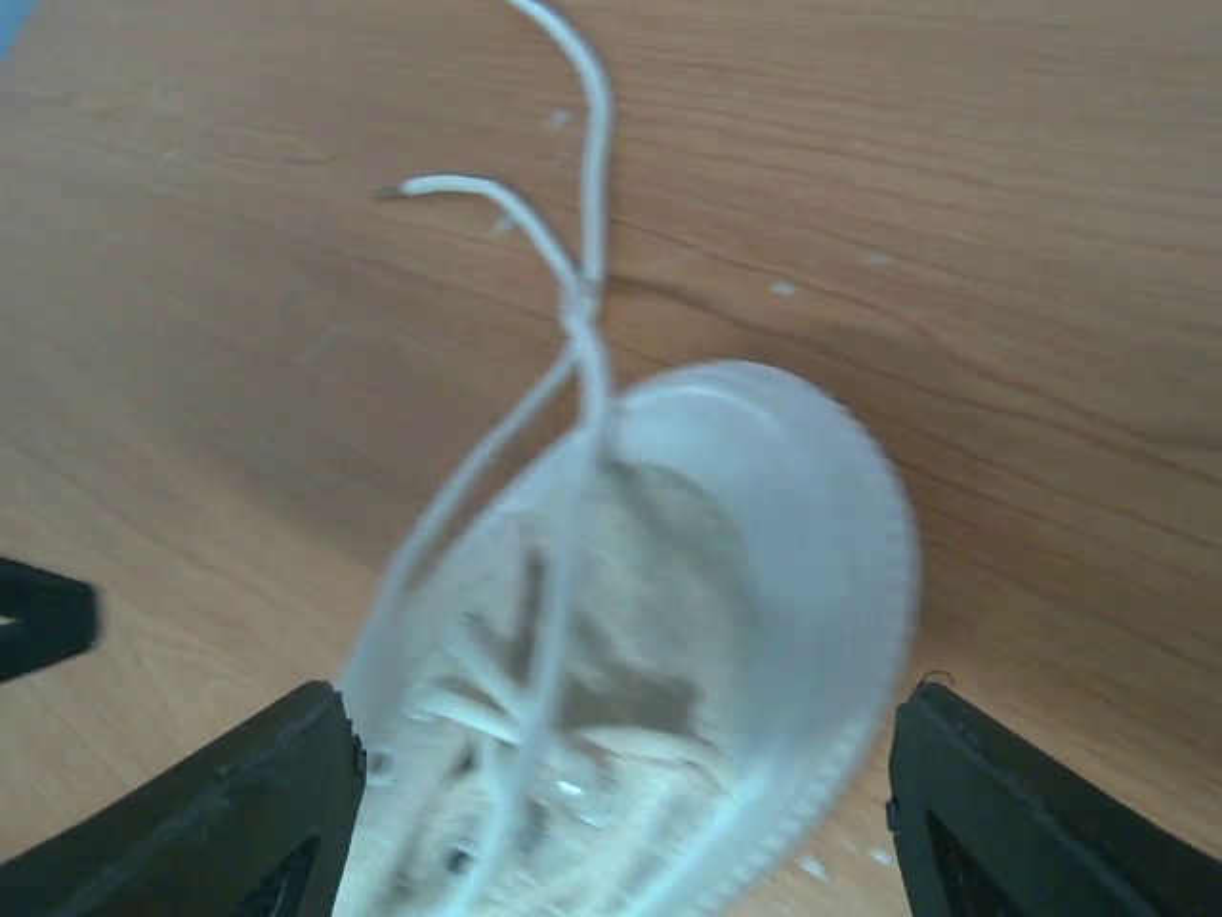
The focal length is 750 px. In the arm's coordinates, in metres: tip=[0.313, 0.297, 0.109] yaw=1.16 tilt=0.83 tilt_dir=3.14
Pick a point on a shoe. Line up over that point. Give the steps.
Shoe: at (613, 705)
Spot straight below the gripper: (736, 710)
Offset right in the picture ≈ -0.024 m
Offset up in the picture ≈ 0.000 m
Picture right, in the arm's axes = (cos(yaw), sin(yaw)) = (cos(1.16), sin(1.16)) = (0.399, 0.917)
Picture up, in the arm's axes = (-sin(yaw), cos(yaw)) = (-0.917, 0.399)
Move = offset right · picture right + offset up · picture up = -0.024 · (0.399, 0.917) + 0.000 · (-0.917, 0.399) = (-0.010, -0.022) m
Goal = tip + move = (0.313, 0.297) + (-0.010, -0.022) = (0.303, 0.275) m
Length of the move = √((-0.010)² + (-0.022)²) = 0.024 m
Lined up already (within 0.02 m)? 0.024 ≥ 0.02, so no
